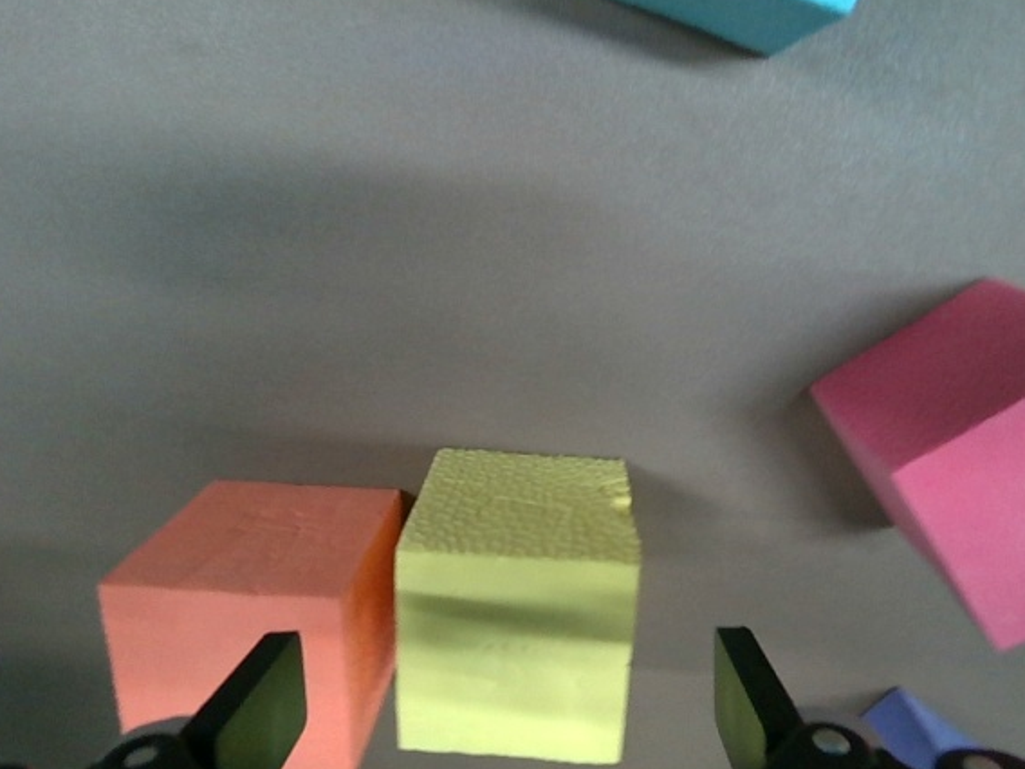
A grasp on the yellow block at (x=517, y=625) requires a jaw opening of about 57 mm.
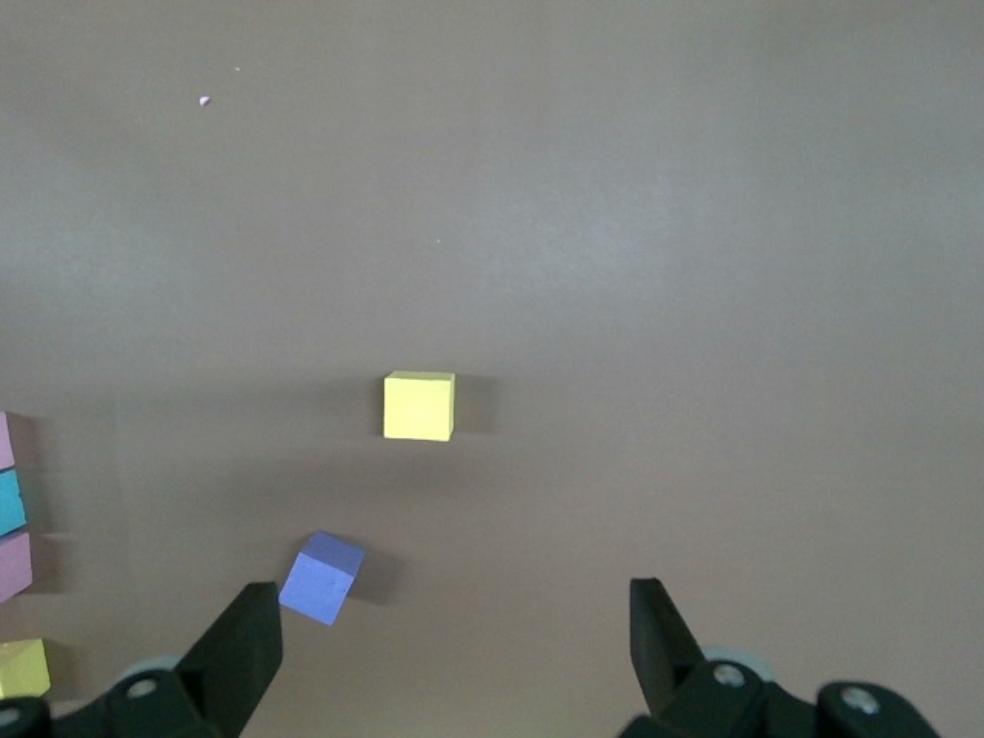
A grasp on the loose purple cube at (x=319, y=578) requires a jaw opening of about 61 mm.
